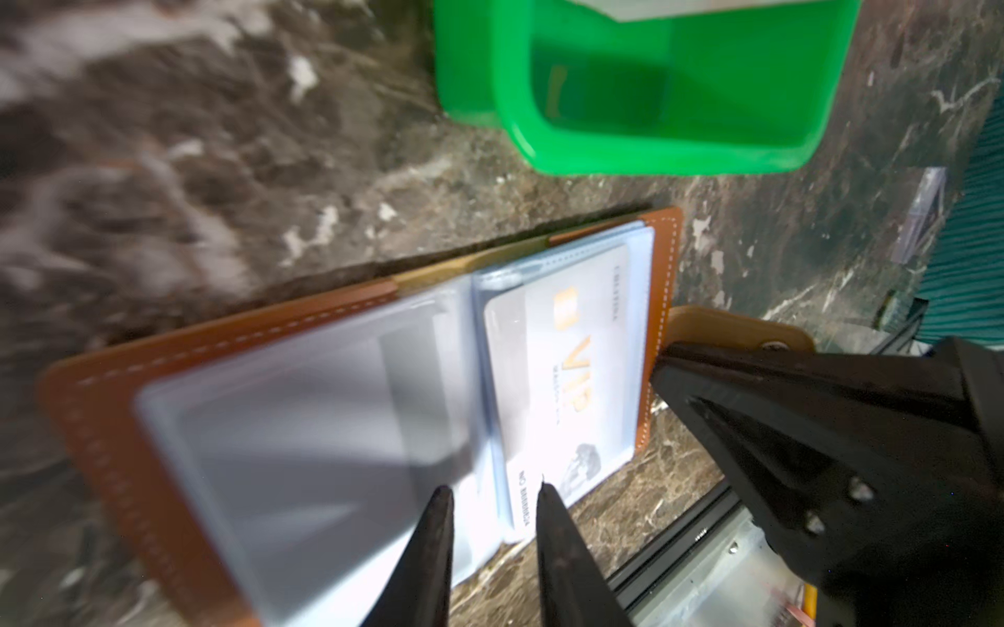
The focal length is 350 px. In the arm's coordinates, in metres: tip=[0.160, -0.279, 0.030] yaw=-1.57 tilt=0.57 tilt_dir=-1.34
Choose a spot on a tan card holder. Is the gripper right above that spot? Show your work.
Tan card holder: at (97, 412)
Going straight down, the gripper lands at: (467, 477)
Offset right in the picture ≈ -0.067 m
Offset up in the picture ≈ 0.043 m
Picture right, in the arm's axes = (cos(yaw), sin(yaw)) = (cos(-1.57), sin(-1.57)) = (0.001, -1.000)
Picture up, in the arm's axes = (-sin(yaw), cos(yaw)) = (1.000, 0.001)
Move = offset right * picture right + offset up * picture up = -0.067 * (0.001, -1.000) + 0.043 * (1.000, 0.001) = (0.043, 0.067) m
Target = tip + move = (0.160, -0.279) + (0.043, 0.067) = (0.203, -0.212) m
Distance to move = sqrt(0.043^2 + 0.067^2) = 0.080 m
Lined up (within 0.02 m)? 0.080 >= 0.02, so no
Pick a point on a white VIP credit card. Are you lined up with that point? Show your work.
White VIP credit card: at (565, 381)
Going straight down, the gripper lands at: (467, 477)
Offset right in the picture ≈ 0.034 m
Offset up in the picture ≈ 0.020 m
Picture right, in the arm's axes = (cos(yaw), sin(yaw)) = (cos(-1.57), sin(-1.57)) = (0.001, -1.000)
Picture up, in the arm's axes = (-sin(yaw), cos(yaw)) = (1.000, 0.001)
Move = offset right * picture right + offset up * picture up = 0.034 * (0.001, -1.000) + 0.020 * (1.000, 0.001) = (0.020, -0.034) m
Target = tip + move = (0.160, -0.279) + (0.020, -0.034) = (0.180, -0.313) m
Distance to move = sqrt(0.020^2 + (-0.034)^2) = 0.039 m
Lined up (within 0.02 m)? 0.039 >= 0.02, so no
